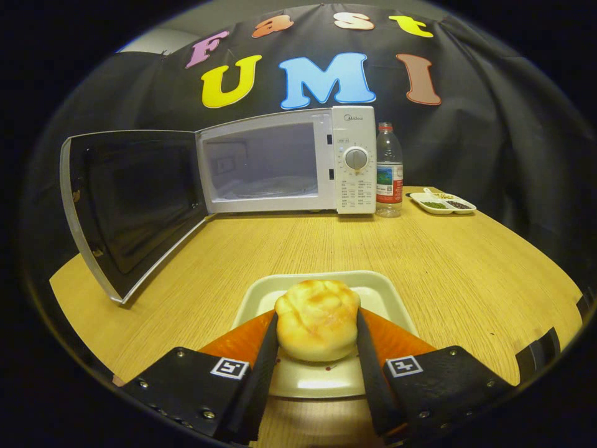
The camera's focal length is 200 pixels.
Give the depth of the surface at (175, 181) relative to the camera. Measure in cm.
around 33.8 cm
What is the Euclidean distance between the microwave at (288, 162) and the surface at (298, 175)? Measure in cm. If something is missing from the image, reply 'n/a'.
around 4.0 cm
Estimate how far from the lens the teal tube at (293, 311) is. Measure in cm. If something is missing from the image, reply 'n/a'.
n/a
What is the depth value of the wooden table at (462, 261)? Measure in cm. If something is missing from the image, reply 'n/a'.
around 21.6 cm
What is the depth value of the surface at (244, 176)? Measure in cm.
around 46.1 cm
